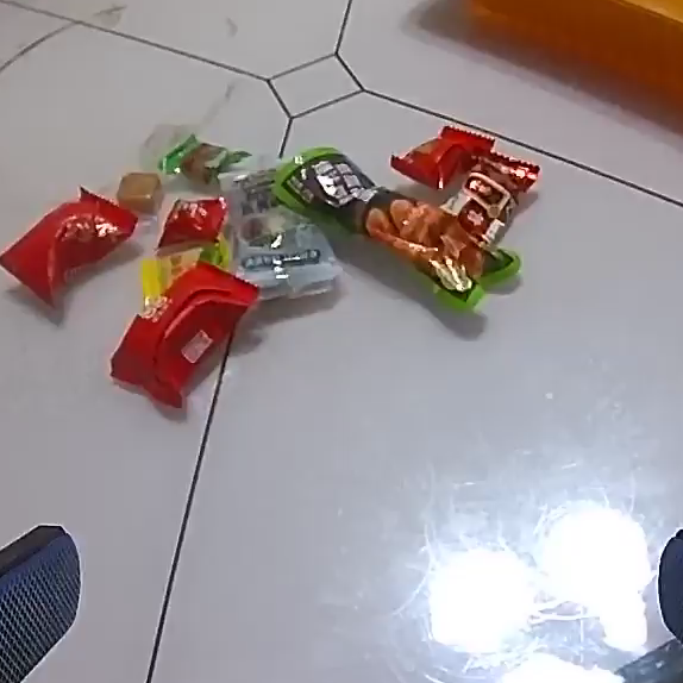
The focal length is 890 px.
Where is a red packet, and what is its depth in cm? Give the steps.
Position in the image: (83, 226)
Endpoints: (20, 281), (115, 203)
Apparent size = √((115 − 20)² + (281 − 203)²) = 123 px
Real size ≈ 6.3 cm
Depth = focal length × real size / apparent size = 890 × 6.3 / 123 = 45.6 cm
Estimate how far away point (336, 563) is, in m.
0.33
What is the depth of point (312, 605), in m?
0.32
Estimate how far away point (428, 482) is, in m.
0.35
